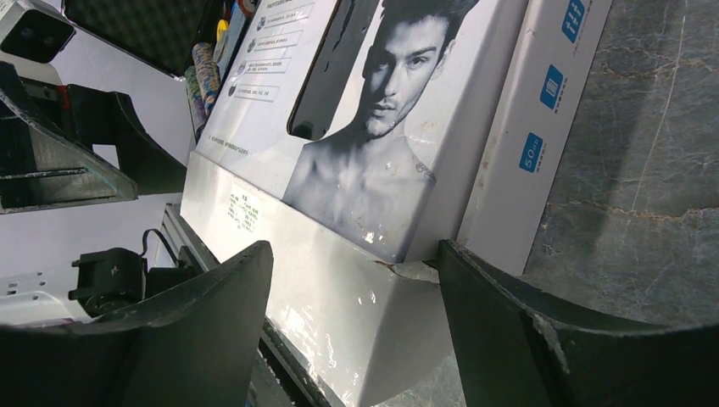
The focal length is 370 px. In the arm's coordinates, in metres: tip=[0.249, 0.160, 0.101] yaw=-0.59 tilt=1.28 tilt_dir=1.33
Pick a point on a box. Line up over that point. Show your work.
Box: pixel (562, 29)
Going straight down, the gripper lands at: (354, 247)
Gap right in the image ~ 0.071 m
Gap up in the image ~ 0.088 m
Image right, in the arm's axes = (cos(yaw), sin(yaw)) = (cos(-0.59), sin(-0.59)) = (0.831, -0.556)
Image up, in the arm's axes = (-sin(yaw), cos(yaw)) = (0.556, 0.831)
Move = gap right * image right + gap up * image up = 0.071 * (0.831, -0.556) + 0.088 * (0.556, 0.831) = (0.108, 0.034) m
Goal = tip + move = (0.249, 0.160) + (0.108, 0.034) = (0.357, 0.194) m
Length of the move = sqrt(0.108**2 + 0.034**2) = 0.113 m
Lined up before the move (within 0.02 m)? 0.113 >= 0.02, so no
